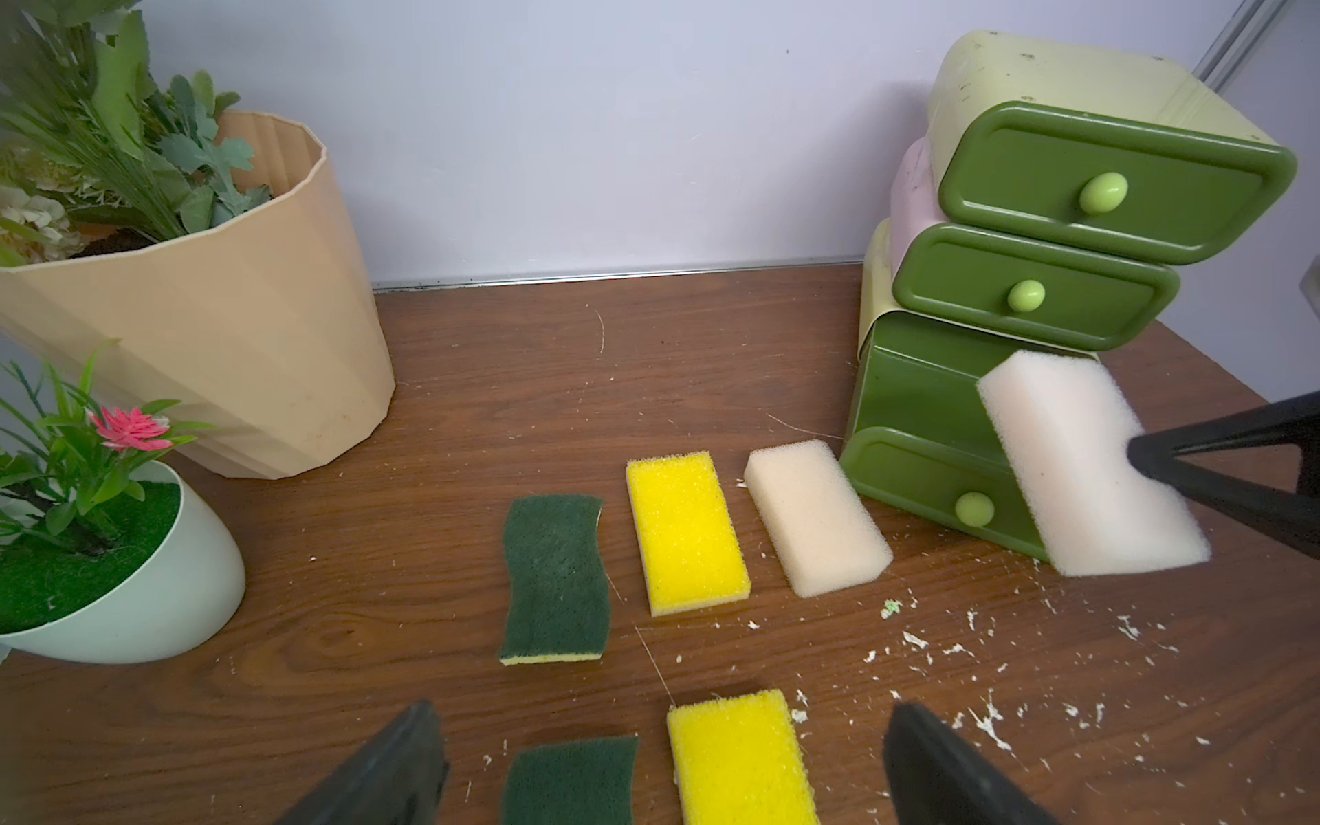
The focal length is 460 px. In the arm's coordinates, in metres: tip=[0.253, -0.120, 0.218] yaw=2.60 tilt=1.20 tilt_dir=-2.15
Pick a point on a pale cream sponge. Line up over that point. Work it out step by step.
Pale cream sponge: at (1084, 465)
Going straight down, the gripper lands at: (625, 818)
Gap right in the image ≈ 0.223 m
Gap up in the image ≈ 0.125 m
Image right, in the arm's axes = (cos(yaw), sin(yaw)) = (cos(2.60), sin(2.60)) = (-0.857, 0.516)
Image up, in the arm's axes = (-sin(yaw), cos(yaw)) = (-0.516, -0.857)
Move = gap right * image right + gap up * image up = 0.223 * (-0.857, 0.516) + 0.125 * (-0.516, -0.857) = (-0.256, 0.008) m
Target = tip + move = (0.253, -0.120) + (-0.256, 0.008) = (-0.003, -0.112) m
Distance to move = sqrt((-0.256)^2 + 0.008^2) = 0.256 m
Lined up before moving (within 0.02 m)? 0.256 >= 0.02, so no
